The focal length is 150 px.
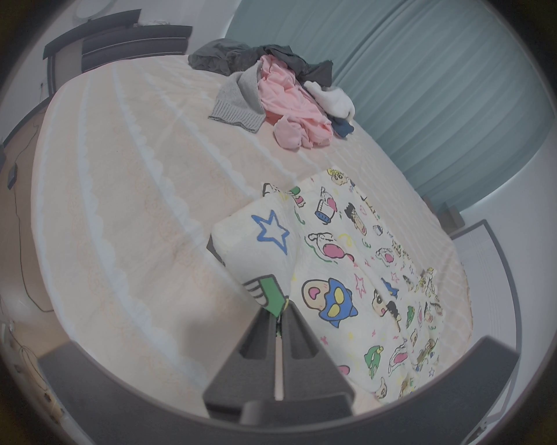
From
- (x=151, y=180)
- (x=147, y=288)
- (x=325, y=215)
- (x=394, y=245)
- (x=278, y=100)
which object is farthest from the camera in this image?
(x=394, y=245)

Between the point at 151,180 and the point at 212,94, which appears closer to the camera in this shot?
the point at 151,180

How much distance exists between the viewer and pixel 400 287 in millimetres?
228

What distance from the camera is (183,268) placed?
0.107 meters

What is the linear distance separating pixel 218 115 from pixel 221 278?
0.821 feet

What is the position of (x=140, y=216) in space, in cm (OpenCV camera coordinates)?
(-12.3, -0.6, 10.5)

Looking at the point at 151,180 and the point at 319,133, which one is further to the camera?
the point at 319,133

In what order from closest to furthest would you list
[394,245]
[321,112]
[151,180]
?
[151,180] → [394,245] → [321,112]

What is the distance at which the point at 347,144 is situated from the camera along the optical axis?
1.496 ft

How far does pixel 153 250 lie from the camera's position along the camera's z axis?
0.101m

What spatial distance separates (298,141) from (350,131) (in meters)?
0.299

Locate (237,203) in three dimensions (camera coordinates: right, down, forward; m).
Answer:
(-0.044, -0.021, 0.159)

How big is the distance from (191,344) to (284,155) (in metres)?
0.271

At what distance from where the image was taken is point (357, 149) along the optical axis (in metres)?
0.498

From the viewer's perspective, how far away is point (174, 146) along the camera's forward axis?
0.152m

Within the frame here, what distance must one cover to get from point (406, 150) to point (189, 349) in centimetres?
166.6

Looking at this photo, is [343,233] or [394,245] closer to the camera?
[343,233]

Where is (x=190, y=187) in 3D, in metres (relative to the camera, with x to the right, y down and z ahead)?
(-0.092, -0.037, 0.142)

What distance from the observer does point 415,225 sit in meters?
0.479

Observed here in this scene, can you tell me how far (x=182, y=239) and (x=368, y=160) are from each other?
24.94 inches

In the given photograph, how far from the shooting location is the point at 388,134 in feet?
3.309

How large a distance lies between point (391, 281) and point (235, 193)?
0.965 feet

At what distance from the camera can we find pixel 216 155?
0.177m
